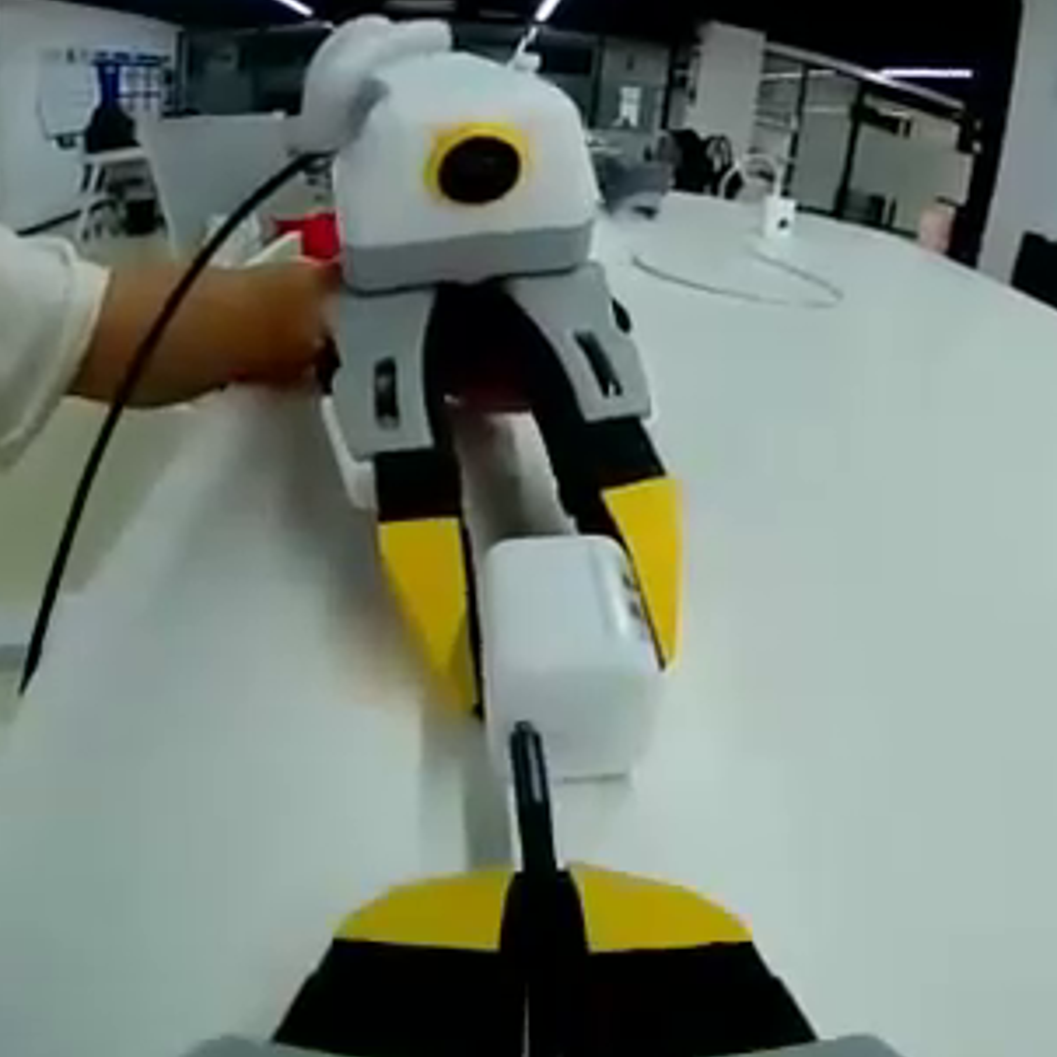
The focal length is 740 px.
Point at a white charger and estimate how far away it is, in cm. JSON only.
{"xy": [575, 666], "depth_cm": 14.6}
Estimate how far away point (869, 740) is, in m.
0.180
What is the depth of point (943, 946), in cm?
12.6
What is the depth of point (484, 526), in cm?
25.4
